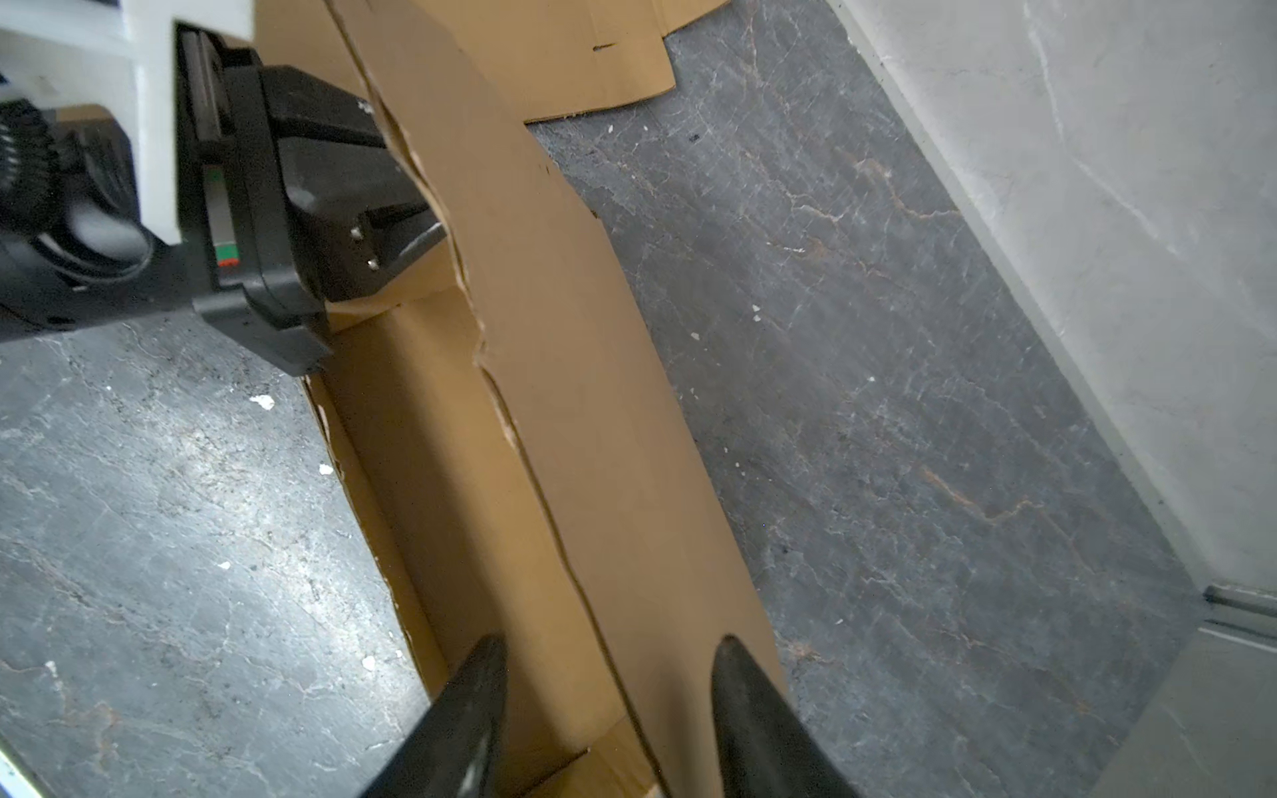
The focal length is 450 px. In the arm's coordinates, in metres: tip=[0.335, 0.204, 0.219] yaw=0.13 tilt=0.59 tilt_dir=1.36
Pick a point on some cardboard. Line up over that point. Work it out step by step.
Cardboard: at (569, 56)
Spot straight below the gripper: (604, 655)
Error right in the image: about 0.021 m (measured in the arm's xy plane; from this camera angle, the point appears left of the landing spot)
Error up in the image: about 0.300 m
Image right, in the arm's axes = (cos(yaw), sin(yaw)) = (cos(0.13), sin(0.13)) = (0.992, 0.130)
Image up, in the arm's axes = (-sin(yaw), cos(yaw)) = (-0.130, 0.992)
Move = error right * image right + error up * image up = 0.021 * (0.992, 0.130) + 0.300 * (-0.130, 0.992) = (-0.018, 0.300) m
Goal = tip + move = (0.335, 0.204) + (-0.018, 0.300) = (0.317, 0.504) m
Distance to move = sqrt((-0.018)^2 + 0.300^2) = 0.301 m
Lined up to begin with (within 0.02 m)? 0.301 >= 0.02, so no
